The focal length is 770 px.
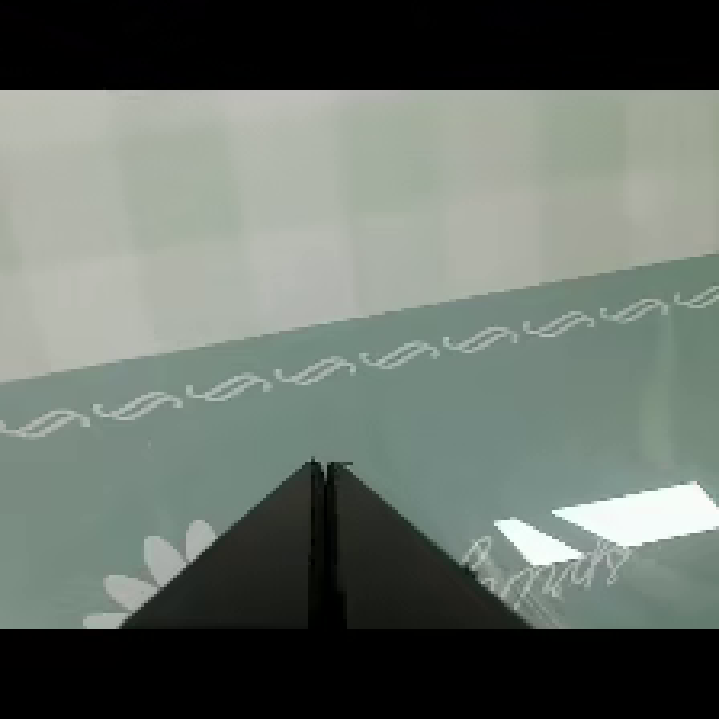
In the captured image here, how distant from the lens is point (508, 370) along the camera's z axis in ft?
1.075

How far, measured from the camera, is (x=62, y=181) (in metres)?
0.267

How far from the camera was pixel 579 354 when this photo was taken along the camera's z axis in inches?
13.11

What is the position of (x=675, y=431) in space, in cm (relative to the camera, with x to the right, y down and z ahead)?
(15.7, 2.7, 35.4)

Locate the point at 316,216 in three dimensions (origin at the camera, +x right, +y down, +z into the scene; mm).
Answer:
(-7, -59, 291)

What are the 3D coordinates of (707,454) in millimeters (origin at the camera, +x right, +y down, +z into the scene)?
(175, 39, 362)

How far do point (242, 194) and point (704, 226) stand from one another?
0.197 meters

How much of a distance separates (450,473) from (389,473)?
28 millimetres

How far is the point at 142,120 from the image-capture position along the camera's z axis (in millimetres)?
267

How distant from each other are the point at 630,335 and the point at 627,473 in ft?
0.216

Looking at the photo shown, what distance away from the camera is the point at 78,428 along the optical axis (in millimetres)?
294

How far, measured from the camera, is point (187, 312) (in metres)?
0.290

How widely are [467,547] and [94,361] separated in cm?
18.0

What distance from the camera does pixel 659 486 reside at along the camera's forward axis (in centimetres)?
36.1

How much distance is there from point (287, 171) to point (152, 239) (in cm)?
5.5

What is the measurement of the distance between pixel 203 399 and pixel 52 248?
7.8 cm

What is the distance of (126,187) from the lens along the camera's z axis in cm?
27.3

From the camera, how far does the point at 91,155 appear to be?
26.7 cm
